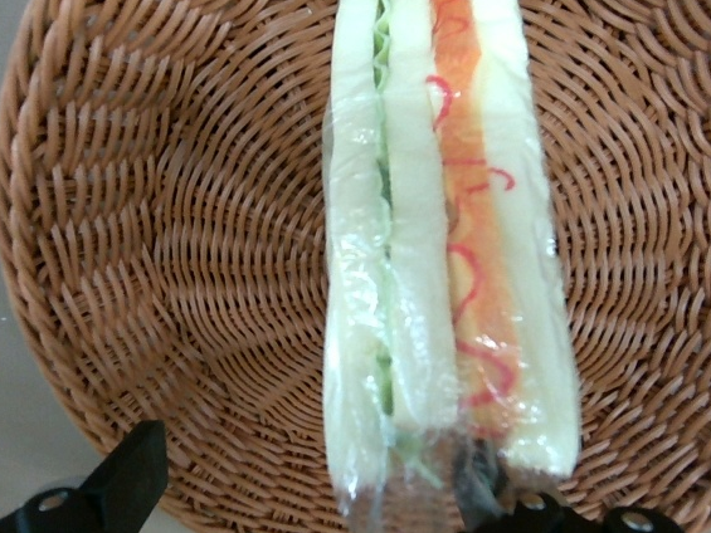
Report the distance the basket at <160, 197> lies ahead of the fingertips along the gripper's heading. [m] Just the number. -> 0.054
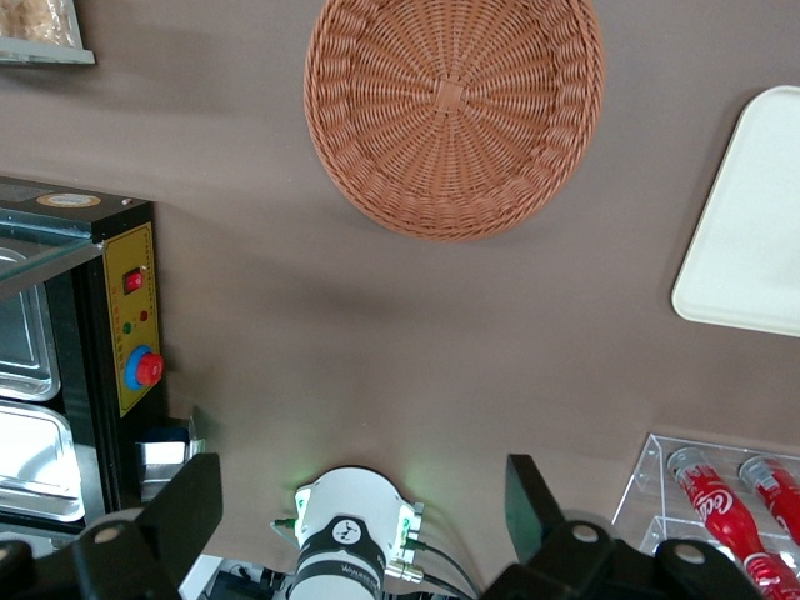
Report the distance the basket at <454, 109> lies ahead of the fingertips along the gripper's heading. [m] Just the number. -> 0.396
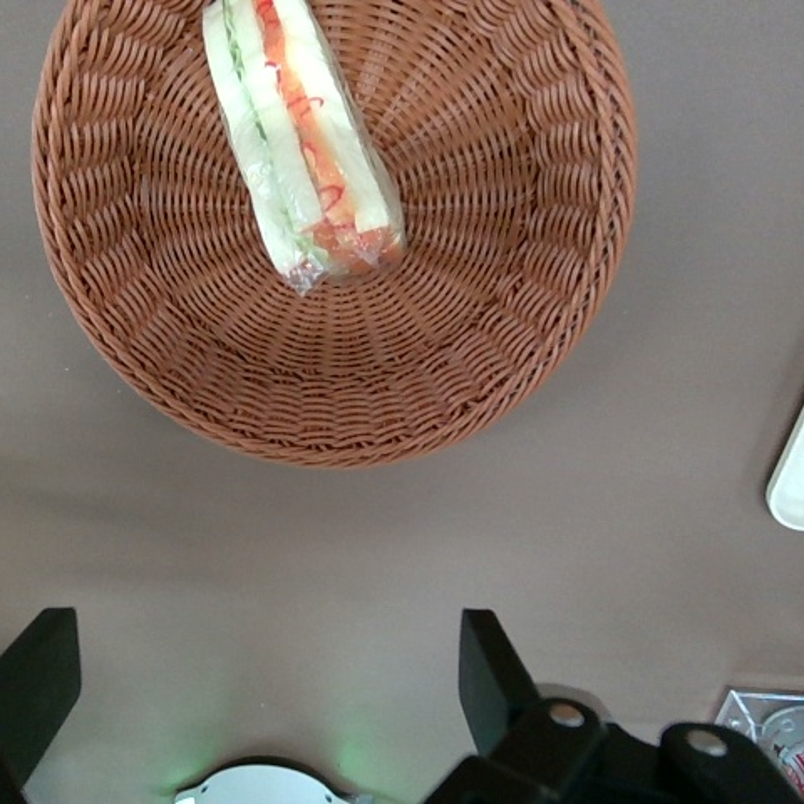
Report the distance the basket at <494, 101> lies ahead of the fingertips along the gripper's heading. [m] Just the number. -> 0.195
